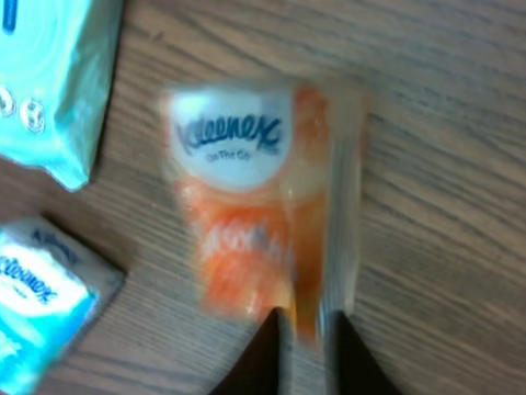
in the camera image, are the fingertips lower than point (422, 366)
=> No
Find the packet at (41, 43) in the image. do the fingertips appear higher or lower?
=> Lower
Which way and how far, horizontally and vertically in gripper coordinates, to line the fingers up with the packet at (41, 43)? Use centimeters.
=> Left 10.2 centimeters / up 6.8 centimeters
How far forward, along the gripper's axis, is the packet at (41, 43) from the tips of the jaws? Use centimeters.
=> 7.2 centimeters
